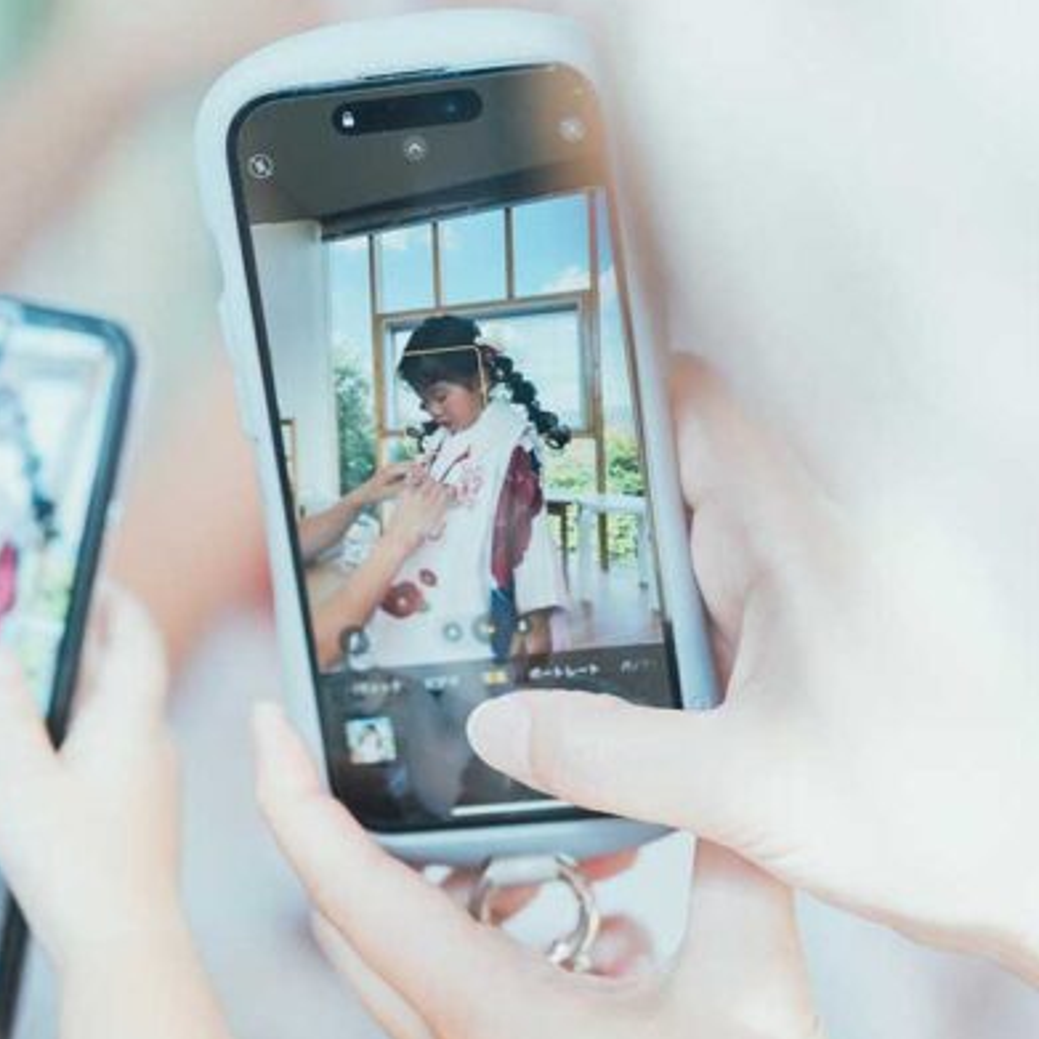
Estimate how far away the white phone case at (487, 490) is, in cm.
45.6
